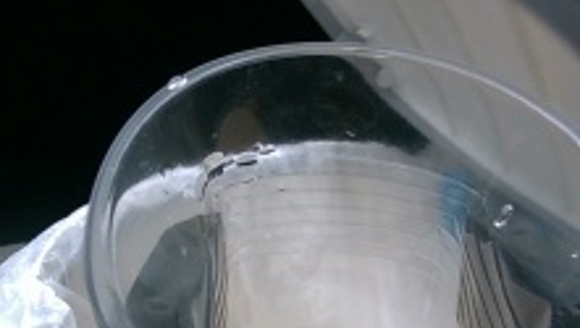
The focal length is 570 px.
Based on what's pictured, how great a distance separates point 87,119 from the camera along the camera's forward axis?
1.083m

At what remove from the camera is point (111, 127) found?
111.0 centimetres

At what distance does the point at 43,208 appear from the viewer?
1.171 m

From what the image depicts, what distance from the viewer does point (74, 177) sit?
1.149m

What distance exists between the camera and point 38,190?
114.1 cm

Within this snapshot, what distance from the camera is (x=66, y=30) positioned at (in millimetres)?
971
